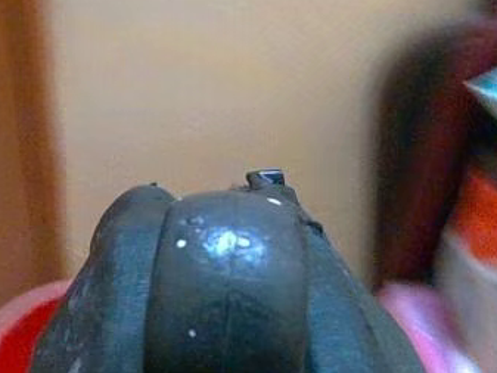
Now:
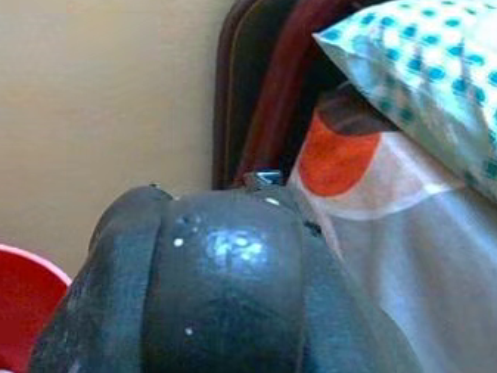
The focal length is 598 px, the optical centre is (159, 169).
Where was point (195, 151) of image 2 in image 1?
[349, 205]
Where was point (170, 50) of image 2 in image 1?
[321, 103]
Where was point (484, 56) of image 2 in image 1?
out of view
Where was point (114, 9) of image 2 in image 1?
[263, 64]
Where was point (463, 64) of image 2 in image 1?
out of view
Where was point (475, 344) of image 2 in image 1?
out of view
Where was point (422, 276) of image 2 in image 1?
out of view
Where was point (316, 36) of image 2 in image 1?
[475, 86]
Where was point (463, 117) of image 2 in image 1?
out of view
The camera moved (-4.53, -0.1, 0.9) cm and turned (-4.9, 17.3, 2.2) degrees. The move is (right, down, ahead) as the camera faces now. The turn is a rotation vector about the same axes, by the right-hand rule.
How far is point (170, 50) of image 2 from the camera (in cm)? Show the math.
Same point in image 1: (321, 103)
Lens distortion: small
Without the rotation = (321, 103) rotated by (4.9, -17.3, -2.2) degrees = (134, 51)
Disparity in x = 134 − 170 = -36 px
Pixels from centre = 134 − 159 = -25 px
Depth = (focal length × move right − pixels from centre × move ahead) ÷ disparity = (598 × (-4.53) − (-25) × 0.9) ÷ (-36) = (-2708.94 − (-22.5)) ÷ (-36) = -2686.44 ÷ (-36) = 74.6 cm
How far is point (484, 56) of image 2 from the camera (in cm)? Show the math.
Same point in image 1: out of view, so can't triangulate
Depth ≈ 50.7 cm
